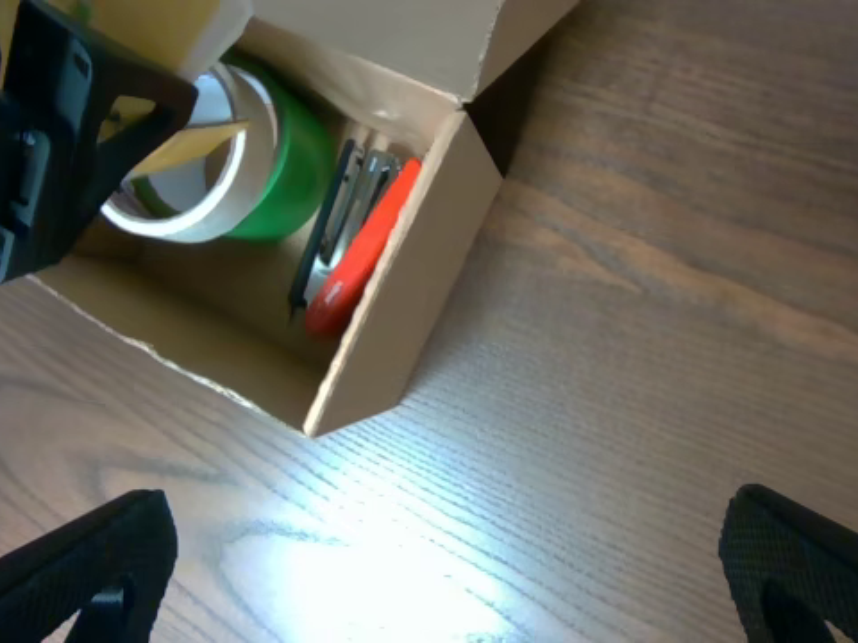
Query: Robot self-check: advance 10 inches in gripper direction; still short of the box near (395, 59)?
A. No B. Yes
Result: A. No
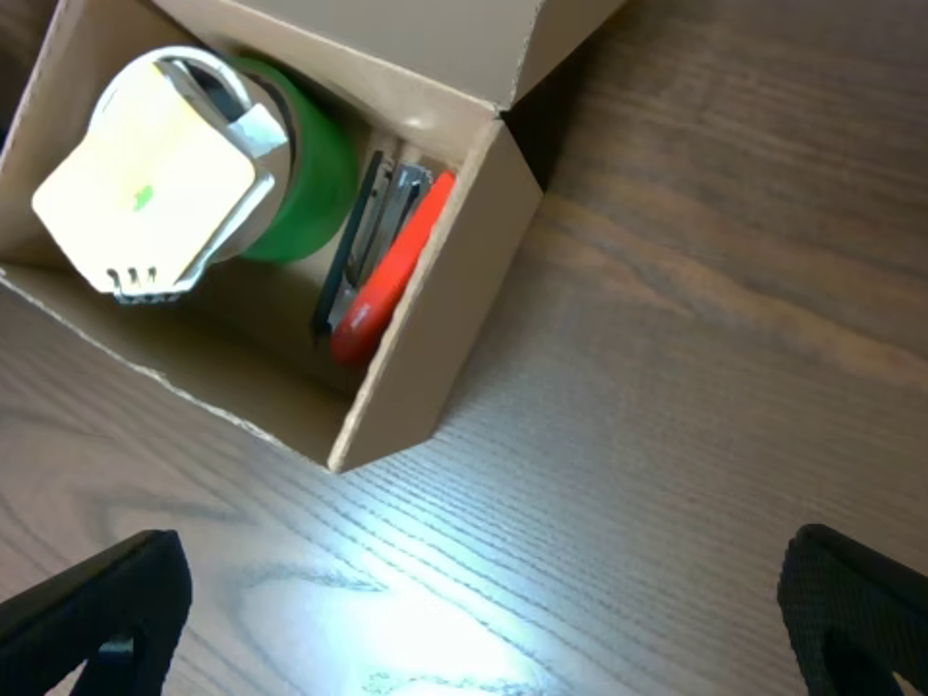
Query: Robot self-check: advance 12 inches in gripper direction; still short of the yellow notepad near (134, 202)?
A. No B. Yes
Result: A. No
